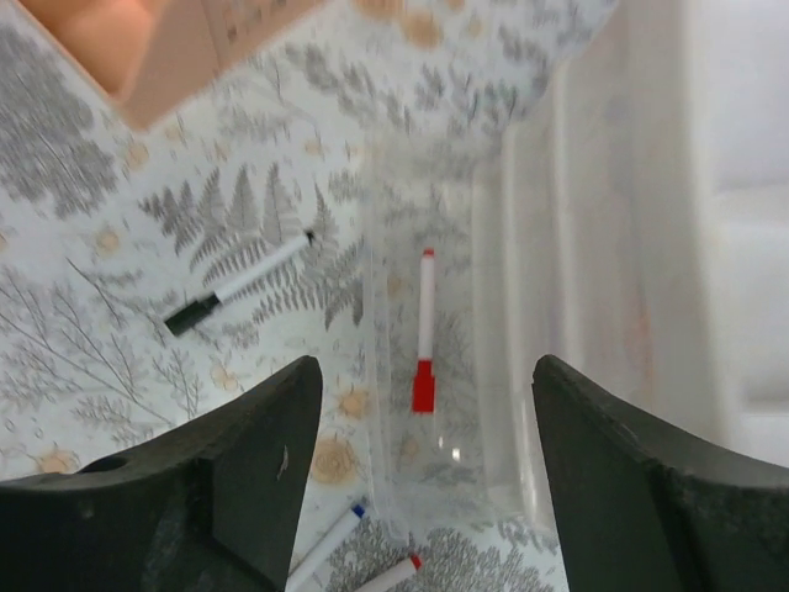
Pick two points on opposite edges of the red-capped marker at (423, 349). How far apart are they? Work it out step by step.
Real span ≈ 10.2 cm
Opposite edges: (423, 253), (423, 412)
Apparent span = 412 − 253 = 159 px
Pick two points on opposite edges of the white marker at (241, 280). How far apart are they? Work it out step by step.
Real span ≈ 10.5 cm
Opposite edges: (169, 329), (313, 233)
Apparent span = √((313 − 169)² + (329 − 233)²) = 173 px
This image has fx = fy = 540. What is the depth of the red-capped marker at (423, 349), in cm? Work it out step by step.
Distance from the camera = focal length × real span / apparent span = 540 × 10.2 / 159 = 34.6 cm
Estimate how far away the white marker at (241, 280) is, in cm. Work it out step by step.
Distance from the camera = focal length × real span / apparent span = 540 × 10.5 / 173 = 32.8 cm
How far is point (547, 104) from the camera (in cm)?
26.4
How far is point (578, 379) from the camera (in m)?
0.120
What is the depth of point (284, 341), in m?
0.339
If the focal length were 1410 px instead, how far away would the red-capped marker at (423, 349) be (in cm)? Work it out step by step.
Distance from the camera = focal length × real span / apparent span = 1410 × 10.2 / 159 = 90.5 cm
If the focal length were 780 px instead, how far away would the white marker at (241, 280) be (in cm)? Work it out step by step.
Distance from the camera = focal length × real span / apparent span = 780 × 10.5 / 173 = 47.3 cm
